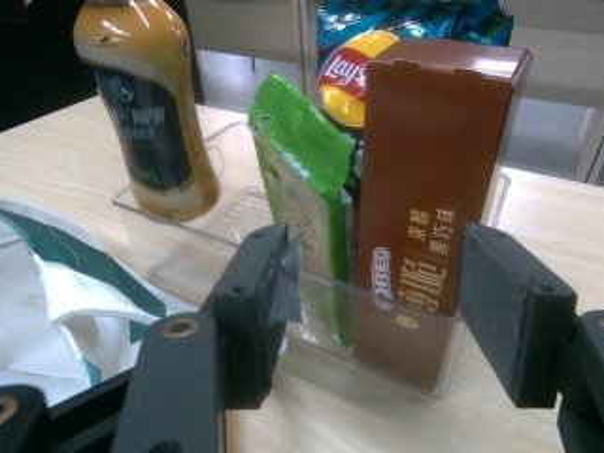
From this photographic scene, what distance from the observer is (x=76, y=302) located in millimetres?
142

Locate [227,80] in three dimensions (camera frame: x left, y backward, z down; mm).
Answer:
(459, -2612, -914)

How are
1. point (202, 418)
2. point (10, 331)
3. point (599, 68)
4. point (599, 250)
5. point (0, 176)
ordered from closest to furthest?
point (202, 418) → point (10, 331) → point (599, 250) → point (0, 176) → point (599, 68)

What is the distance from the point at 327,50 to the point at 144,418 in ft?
0.815

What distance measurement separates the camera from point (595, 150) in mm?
1337

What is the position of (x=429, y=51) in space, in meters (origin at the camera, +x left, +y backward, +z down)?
(-0.049, -0.153, -0.067)

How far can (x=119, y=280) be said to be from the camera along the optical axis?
23.5 cm

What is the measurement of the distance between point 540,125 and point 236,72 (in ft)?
6.097

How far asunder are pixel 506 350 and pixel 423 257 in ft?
0.376

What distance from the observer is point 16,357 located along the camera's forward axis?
0.287 metres

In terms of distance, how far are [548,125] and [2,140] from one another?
2.079 m

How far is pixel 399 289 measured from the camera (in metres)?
0.207

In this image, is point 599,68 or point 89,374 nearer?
point 89,374

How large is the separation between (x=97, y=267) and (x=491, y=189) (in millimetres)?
184

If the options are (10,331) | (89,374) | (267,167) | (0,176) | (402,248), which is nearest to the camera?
(89,374)

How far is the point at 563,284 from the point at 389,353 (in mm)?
183

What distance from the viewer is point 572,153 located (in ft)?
5.444

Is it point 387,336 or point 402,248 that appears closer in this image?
point 402,248

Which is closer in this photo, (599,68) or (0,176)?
(0,176)

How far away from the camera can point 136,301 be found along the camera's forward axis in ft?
0.814

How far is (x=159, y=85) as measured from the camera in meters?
0.238

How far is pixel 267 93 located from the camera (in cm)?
25.4

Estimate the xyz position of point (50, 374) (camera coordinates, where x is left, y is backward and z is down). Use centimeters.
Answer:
(16.0, -27.5, 9.5)
